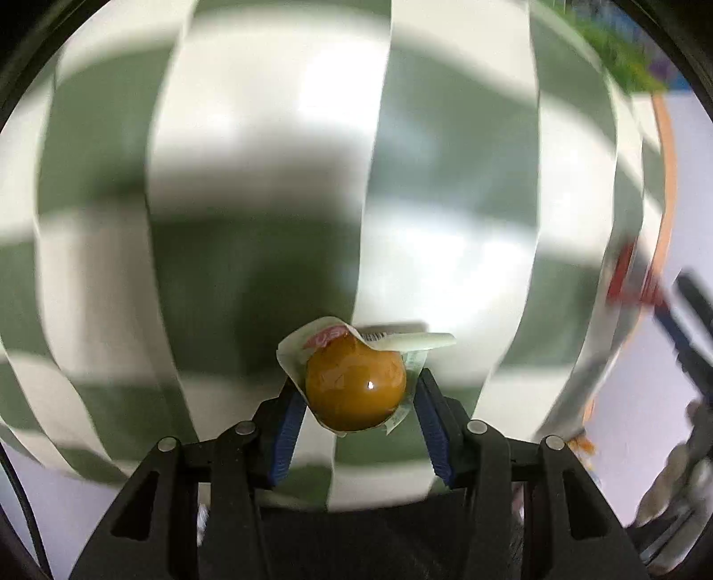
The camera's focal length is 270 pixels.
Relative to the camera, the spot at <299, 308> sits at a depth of 10.1 cm.
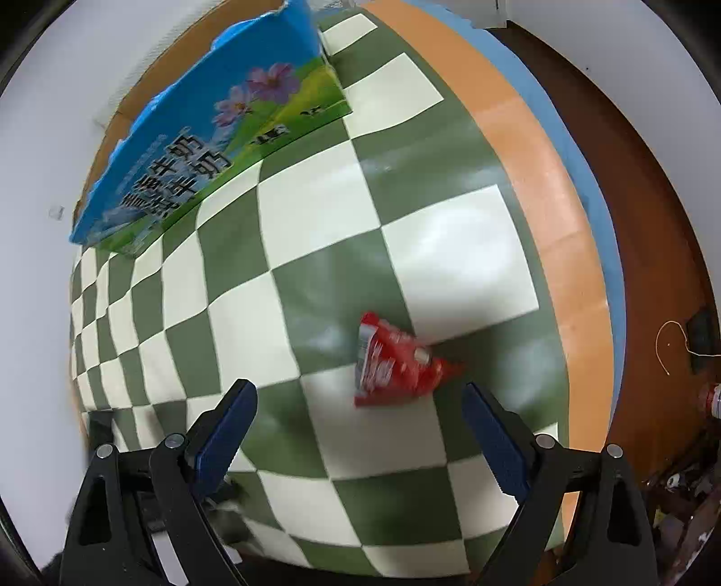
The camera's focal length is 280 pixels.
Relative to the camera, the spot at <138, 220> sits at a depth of 21.7 cm.
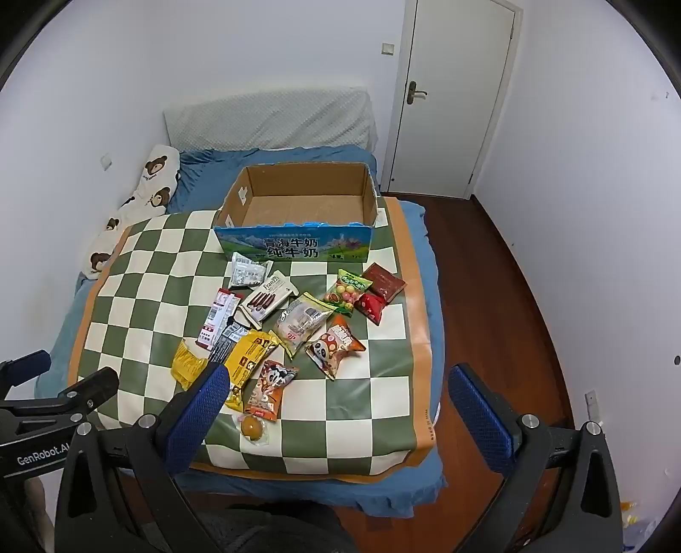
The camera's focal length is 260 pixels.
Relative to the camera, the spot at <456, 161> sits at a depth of 171.5 cm.
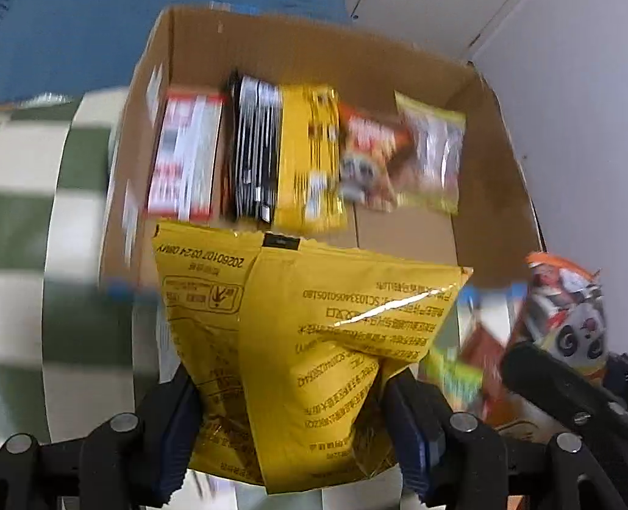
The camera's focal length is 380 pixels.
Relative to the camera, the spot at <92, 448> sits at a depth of 6.0 cm.
